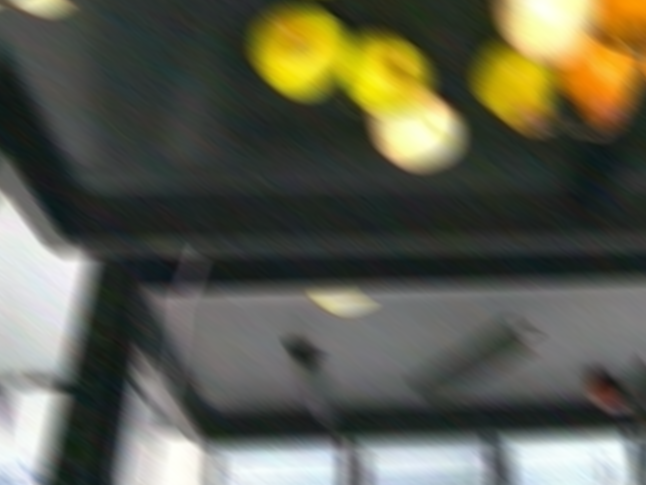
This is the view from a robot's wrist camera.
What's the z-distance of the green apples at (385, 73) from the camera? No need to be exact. About 67 centimetres from the camera.
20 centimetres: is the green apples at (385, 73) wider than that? no
